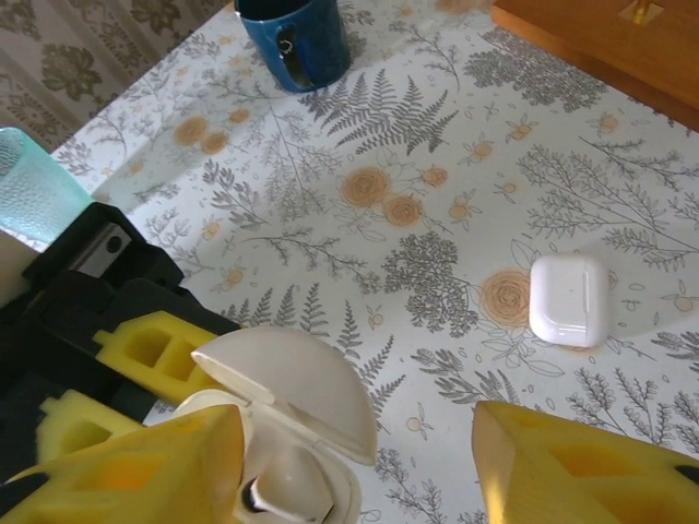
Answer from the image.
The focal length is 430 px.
<question>For a person standing where the camera is and facing the same way, which hand, right or left, is farther from the closed white case at (568, 300)?</question>
<answer>left</answer>
<question>Suppose the photo fades out column by column, beginning on the left. Is the closed white case at (568, 300) gone before the middle of the picture?</question>
<answer>no</answer>
